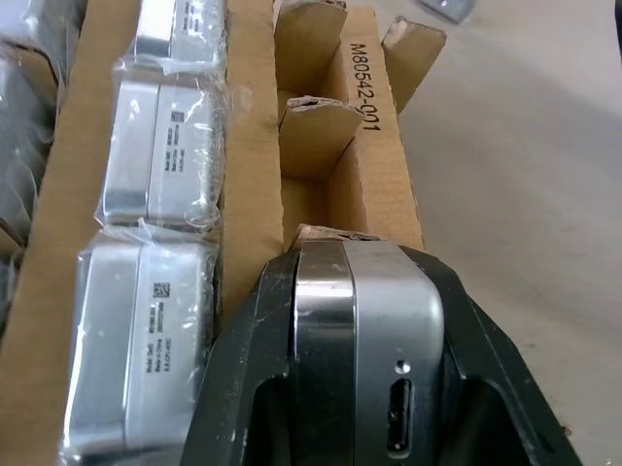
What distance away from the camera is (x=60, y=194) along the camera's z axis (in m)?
0.090

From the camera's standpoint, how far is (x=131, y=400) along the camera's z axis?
6.7 cm

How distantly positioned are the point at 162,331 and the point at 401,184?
0.249 ft

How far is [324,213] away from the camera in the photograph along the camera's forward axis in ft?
0.441

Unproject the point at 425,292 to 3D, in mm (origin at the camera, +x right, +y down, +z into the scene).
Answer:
(19, 10, 63)

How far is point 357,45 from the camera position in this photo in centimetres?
13.8

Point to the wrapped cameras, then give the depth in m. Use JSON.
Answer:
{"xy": [160, 146], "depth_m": 0.089}

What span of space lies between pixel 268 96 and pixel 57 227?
6.8 centimetres

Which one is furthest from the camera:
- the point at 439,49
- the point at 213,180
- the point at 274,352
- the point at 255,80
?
the point at 439,49

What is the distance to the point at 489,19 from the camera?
0.247 meters

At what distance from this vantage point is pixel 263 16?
0.132 metres

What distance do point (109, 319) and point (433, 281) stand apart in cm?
6.3

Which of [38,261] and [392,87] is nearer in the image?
[38,261]

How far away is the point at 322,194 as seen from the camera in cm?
13.7

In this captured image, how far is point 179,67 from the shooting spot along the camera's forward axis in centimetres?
10.1

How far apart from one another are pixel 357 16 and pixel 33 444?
0.523 feet

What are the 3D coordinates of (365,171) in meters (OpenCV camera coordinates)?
(0.016, -0.019, 0.113)

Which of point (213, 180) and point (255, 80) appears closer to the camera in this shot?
point (213, 180)
